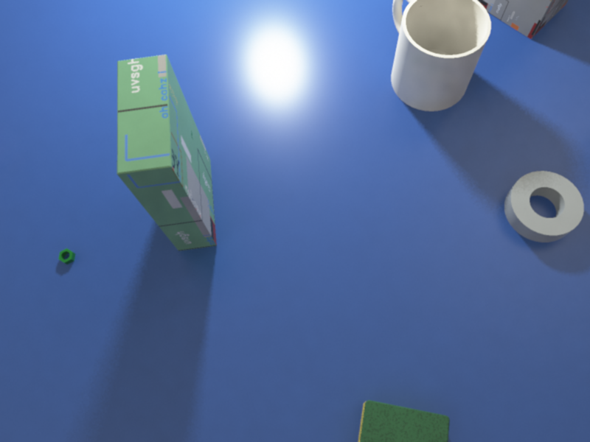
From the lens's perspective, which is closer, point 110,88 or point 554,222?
point 554,222

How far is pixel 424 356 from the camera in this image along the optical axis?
45.6 cm

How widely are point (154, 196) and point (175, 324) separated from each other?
5.68 inches

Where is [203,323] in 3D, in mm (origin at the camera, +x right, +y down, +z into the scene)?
(-84, 94, 477)

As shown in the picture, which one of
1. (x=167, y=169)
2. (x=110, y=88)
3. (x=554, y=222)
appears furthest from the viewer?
(x=110, y=88)

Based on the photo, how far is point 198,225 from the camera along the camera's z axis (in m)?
0.450

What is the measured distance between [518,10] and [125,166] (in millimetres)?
457

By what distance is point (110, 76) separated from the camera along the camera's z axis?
1.925ft

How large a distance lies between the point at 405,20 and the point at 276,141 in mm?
174

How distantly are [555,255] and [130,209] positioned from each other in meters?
0.414

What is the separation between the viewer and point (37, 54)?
0.604m

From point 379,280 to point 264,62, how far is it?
0.278 m

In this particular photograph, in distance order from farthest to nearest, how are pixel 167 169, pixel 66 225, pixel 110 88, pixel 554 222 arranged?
pixel 110 88 > pixel 66 225 > pixel 554 222 > pixel 167 169

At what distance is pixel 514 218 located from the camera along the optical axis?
0.486 metres

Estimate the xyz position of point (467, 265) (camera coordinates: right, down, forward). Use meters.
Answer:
(0.162, 0.042, 0.485)

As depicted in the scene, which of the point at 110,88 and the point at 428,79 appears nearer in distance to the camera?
the point at 428,79

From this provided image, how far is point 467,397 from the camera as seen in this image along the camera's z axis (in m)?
0.442

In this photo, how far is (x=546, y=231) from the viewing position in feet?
1.554

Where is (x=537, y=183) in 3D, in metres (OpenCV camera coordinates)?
(0.230, -0.035, 0.492)

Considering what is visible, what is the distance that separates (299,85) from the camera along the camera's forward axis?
0.570 m

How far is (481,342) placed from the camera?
458 millimetres

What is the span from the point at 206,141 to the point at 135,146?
19.3 centimetres

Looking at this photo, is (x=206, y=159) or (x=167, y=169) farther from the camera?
(x=206, y=159)
